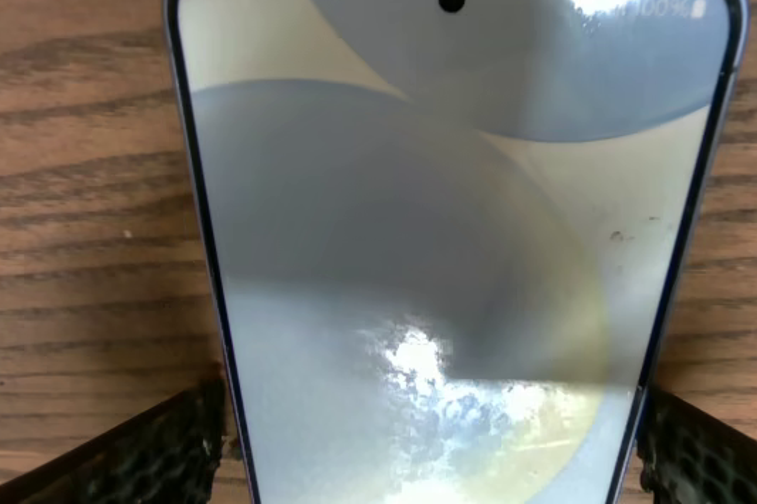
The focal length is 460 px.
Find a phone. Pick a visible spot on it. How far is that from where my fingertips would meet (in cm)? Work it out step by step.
Where the fingertips would meet: pixel (429, 412), depth ≈ 9.5 cm
Phone: pixel (453, 141), depth ≈ 6.7 cm
Forward = object depth − fingertip depth = 6.7 − 9.5 = -2.8 cm
Right of the fingertips ≈ 0.4 cm
Down from the fingertips ≈ -4.9 cm
Total distance = √(forward² + right² + down²) = √((-2.8)² + 0.4² + (-4.9)²) = 5.7 cm
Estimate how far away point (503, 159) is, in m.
0.07
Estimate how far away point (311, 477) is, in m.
0.10
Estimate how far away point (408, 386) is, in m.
0.09
